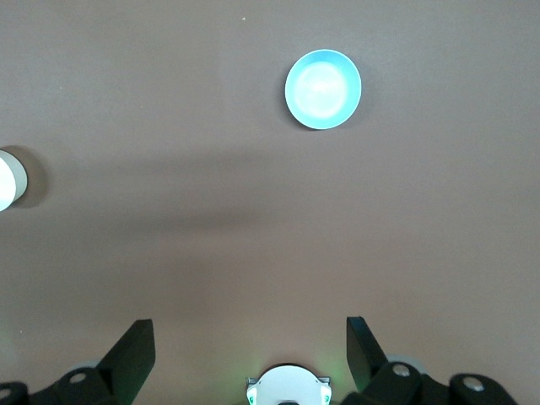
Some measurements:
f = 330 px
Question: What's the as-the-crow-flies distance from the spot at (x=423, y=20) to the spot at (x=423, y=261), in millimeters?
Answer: About 423 mm.

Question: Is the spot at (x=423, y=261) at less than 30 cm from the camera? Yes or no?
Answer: No

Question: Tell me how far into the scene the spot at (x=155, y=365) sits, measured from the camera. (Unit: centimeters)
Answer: It's about 72.5 cm away.

